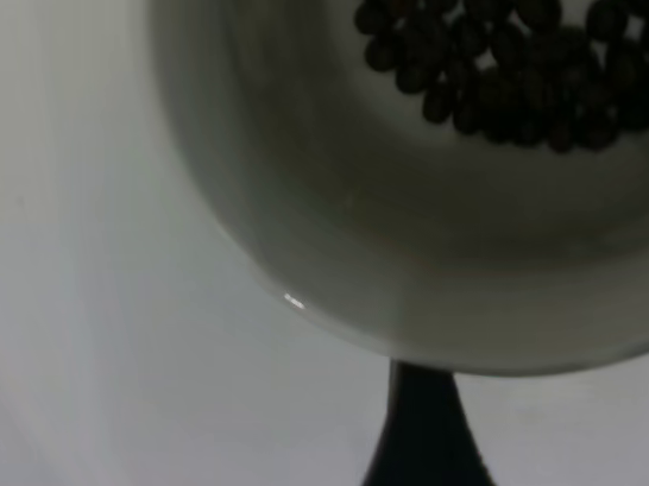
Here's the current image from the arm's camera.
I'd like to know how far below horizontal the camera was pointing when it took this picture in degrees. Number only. 53
